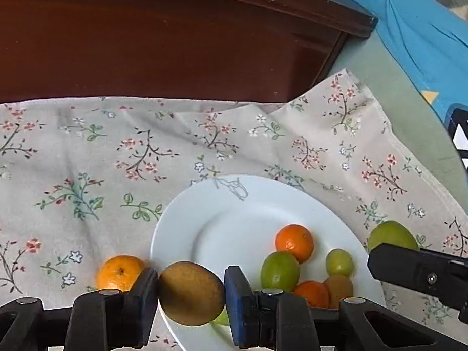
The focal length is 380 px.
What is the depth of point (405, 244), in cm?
17.2
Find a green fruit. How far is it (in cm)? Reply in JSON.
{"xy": [280, 271], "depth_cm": 25.8}
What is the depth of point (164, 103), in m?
0.38
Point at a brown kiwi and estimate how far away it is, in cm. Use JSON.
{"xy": [191, 294], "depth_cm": 14.5}
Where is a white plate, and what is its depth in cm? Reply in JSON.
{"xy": [224, 220], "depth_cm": 30.4}
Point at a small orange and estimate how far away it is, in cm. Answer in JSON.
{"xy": [120, 273], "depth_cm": 21.9}
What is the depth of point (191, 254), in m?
0.27
